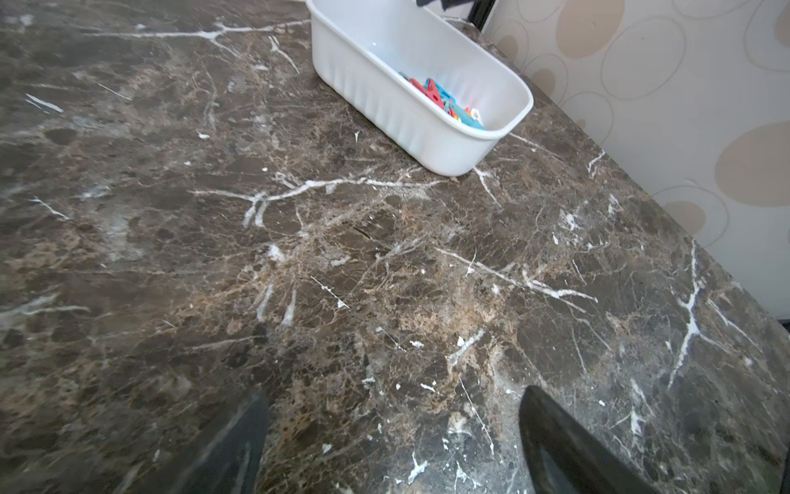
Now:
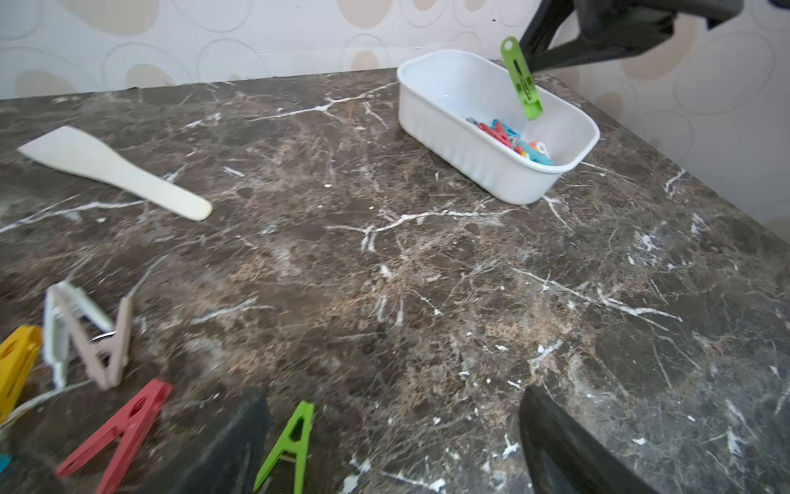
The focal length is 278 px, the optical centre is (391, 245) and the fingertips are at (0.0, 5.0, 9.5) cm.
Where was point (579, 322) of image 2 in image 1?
[503, 308]
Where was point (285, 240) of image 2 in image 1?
[123, 207]
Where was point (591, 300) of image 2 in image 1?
[515, 283]
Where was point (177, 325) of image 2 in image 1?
out of view
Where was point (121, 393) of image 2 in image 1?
out of view
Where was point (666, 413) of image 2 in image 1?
[580, 401]
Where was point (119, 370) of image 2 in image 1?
out of view
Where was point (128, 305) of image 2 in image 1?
out of view
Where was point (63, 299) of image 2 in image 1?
out of view
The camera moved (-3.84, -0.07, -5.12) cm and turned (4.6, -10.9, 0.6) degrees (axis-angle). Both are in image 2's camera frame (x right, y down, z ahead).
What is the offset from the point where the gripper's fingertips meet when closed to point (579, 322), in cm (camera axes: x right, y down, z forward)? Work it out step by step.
In image 1: (503, 308)
Lens distortion: small, but non-square pixels can throw off triangulation
Estimated depth ≈ 26.0 cm
Right of the camera ≈ 17.7 cm
Down from the camera ≈ 6.8 cm
From the fingertips = (right, down, depth) − fingertips = (17.7, 6.8, 26.0) − (0.0, 5.0, 9.5) = (17.7, 1.8, 16.5) cm
If I closed now, would that point be between the fingertips? no
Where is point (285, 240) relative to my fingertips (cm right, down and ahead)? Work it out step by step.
In image 1: (123, 207)
Lens distortion: small
Corrected for the turn = (123, 207) rotated by (-4.6, 10.9, -0.6) degrees = (211, 235)
Disparity in x = 211 − 285 = -74 px
Pixels from centre = 211 − 391 = -180 px
Depth = (focal length × move right − pixels from centre × move ahead) / disparity = (278 × (-3.84) − (-180) × (-5.12)) / (-74) = (-1067.52 − 921.6) / (-74) = -1989.12 / (-74) = 26.9 cm
Right of the camera = (x − centre x) × depth / focal length = (285 − 391) × 26.9 / 278 = -10.3 cm
Down from the camera = (y − centre y) × depth / focal length = (240 − 245) × 26.9 / 278 = -0.5 cm
From the fingertips = (right, down, depth) − fingertips = (-10.3, -0.5, 26.9) − (0.0, 5.0, 9.5) = (-10.3, -5.5, 17.4) cm
If I closed now, would that point be between the fingertips? no
